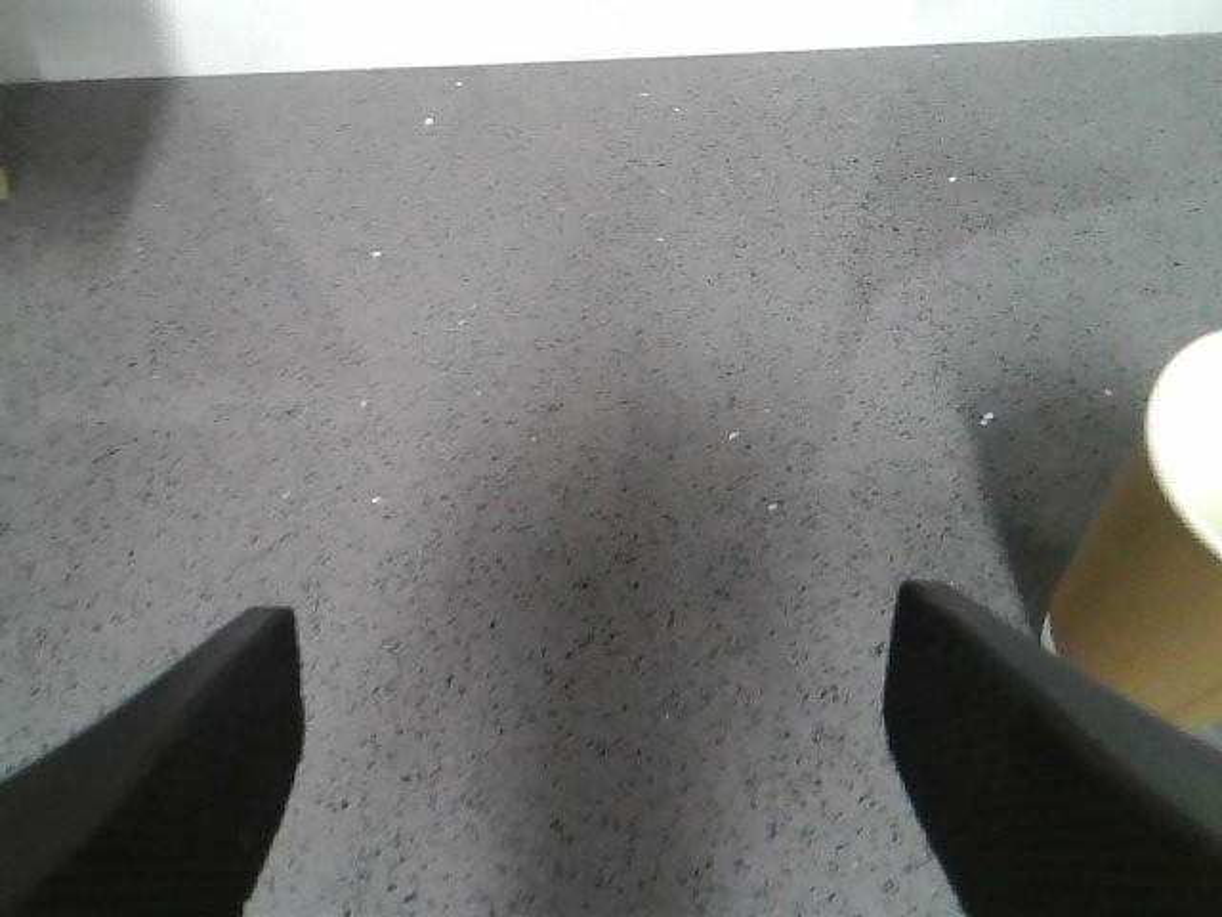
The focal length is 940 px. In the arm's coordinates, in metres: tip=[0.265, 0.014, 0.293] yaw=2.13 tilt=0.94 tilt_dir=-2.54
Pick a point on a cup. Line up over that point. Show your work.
Cup: at (1135, 612)
Where the gripper would land: (610, 871)
Gap right in the image ≈ 0.161 m
Gap up in the image ≈ 0.065 m
Image right, in the arm's axes = (cos(yaw), sin(yaw)) = (cos(2.13), sin(2.13)) = (-0.531, 0.848)
Image up, in the arm's axes = (-sin(yaw), cos(yaw)) = (-0.848, -0.531)
Move = gap right × image right + gap up × image up = 0.161 × (-0.531, 0.848) + 0.065 × (-0.848, -0.531) = (-0.141, 0.102) m
Goal = tip + move = (0.265, 0.014) + (-0.141, 0.102) = (0.124, 0.116) m
Distance to move = √((-0.141)² + 0.102²) = 0.174 m
Lined up before moving (within 0.02 m)? 0.174 ≥ 0.02, so no
